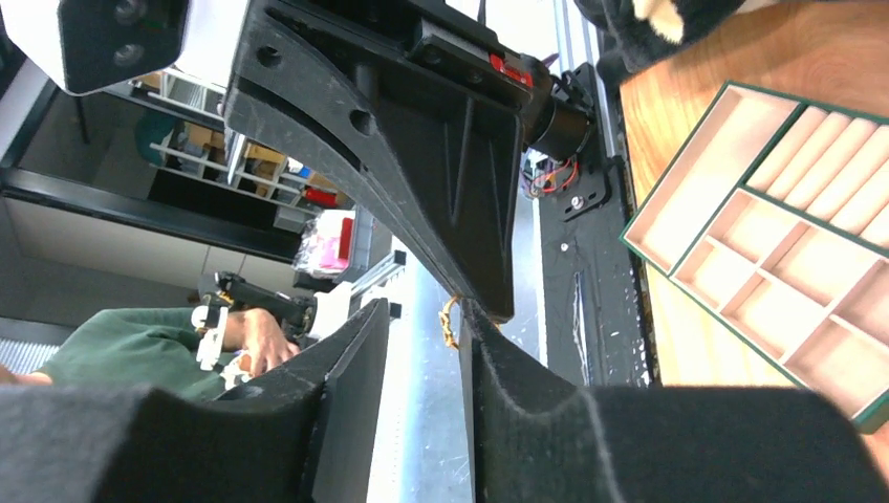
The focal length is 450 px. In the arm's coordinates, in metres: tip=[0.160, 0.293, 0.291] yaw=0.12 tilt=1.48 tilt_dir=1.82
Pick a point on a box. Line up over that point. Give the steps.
Box: pixel (757, 225)
Spot straight below the gripper: (793, 407)
Error right in the image ≈ 0.021 m (measured in the arm's xy plane; from this camera angle, the point appears left of the landing spot)
Error up in the image ≈ 0.124 m
Image right, in the arm's axes = (cos(yaw), sin(yaw)) = (cos(0.12), sin(0.12)) = (0.993, 0.120)
Image up, in the arm's axes = (-sin(yaw), cos(yaw)) = (-0.120, 0.993)
Move = error right * image right + error up * image up = 0.021 * (0.993, 0.120) + 0.124 * (-0.120, 0.993) = (0.006, 0.126) m
New position = tip + move = (0.160, 0.293) + (0.006, 0.126) = (0.166, 0.419) m
Length of the move = sqrt(0.006^2 + 0.126^2) = 0.126 m
Lined up already (within 0.02 m)? 0.126 >= 0.02, so no
